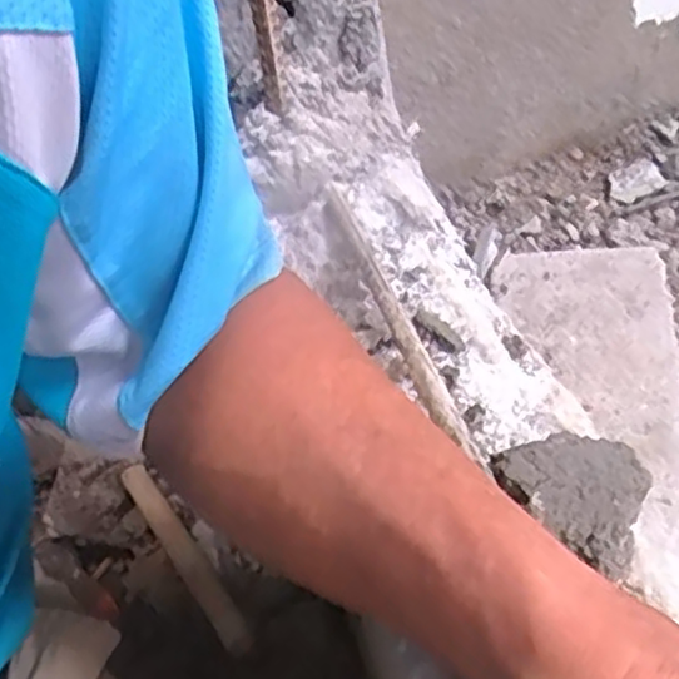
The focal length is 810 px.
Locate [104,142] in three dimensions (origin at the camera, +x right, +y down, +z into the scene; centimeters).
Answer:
(-6.9, -5.8, 23.6)

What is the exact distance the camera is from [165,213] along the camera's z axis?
0.285m

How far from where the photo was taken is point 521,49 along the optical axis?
107.1 cm

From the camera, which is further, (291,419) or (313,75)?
(313,75)

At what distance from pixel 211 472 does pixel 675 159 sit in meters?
1.025

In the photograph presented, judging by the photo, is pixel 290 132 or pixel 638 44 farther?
pixel 638 44

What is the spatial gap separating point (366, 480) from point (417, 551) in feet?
0.104

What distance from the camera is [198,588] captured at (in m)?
0.670

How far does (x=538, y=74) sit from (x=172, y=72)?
0.939 meters

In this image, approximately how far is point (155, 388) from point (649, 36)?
1061 millimetres

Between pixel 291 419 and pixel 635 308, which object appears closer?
pixel 291 419

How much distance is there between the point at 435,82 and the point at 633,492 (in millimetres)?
840

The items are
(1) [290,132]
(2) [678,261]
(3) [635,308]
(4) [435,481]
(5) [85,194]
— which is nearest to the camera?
(5) [85,194]

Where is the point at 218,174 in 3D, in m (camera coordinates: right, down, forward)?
(-0.044, -0.059, 0.291)

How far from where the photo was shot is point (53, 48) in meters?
0.206

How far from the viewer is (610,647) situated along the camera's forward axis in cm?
21.6

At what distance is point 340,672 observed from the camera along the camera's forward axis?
62.0cm

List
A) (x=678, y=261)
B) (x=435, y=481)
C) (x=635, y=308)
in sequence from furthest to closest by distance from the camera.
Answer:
1. (x=678, y=261)
2. (x=635, y=308)
3. (x=435, y=481)

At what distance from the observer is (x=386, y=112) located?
0.515m

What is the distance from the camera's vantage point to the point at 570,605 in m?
0.227

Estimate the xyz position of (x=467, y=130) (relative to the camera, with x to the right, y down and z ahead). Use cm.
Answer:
(17.9, -29.1, 111.2)

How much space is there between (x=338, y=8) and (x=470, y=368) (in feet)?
0.788

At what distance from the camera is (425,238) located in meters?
0.442
